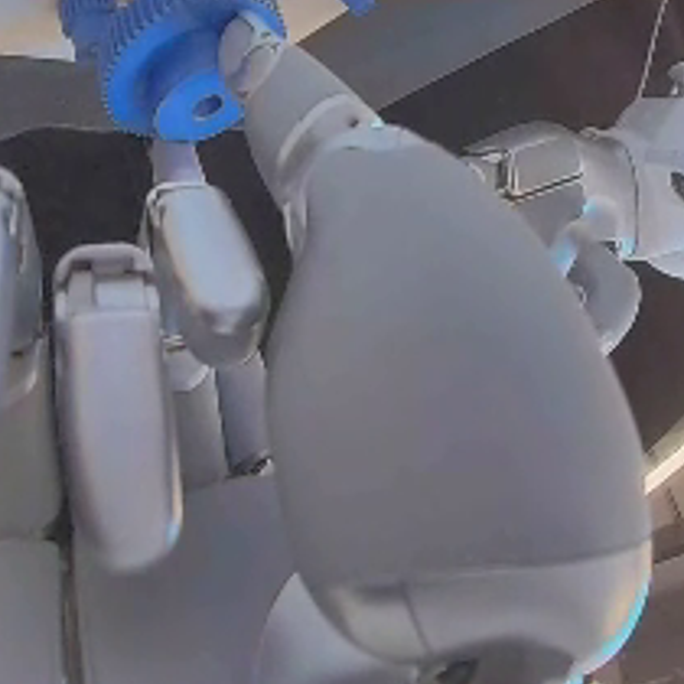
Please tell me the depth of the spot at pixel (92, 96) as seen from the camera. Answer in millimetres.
210 mm or so.
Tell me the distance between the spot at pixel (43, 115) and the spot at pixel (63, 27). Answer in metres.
Just about 0.110 m.
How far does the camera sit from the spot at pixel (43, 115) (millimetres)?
The depth is 199 mm.
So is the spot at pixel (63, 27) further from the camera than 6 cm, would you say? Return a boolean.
True
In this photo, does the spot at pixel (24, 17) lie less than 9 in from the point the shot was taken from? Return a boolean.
True
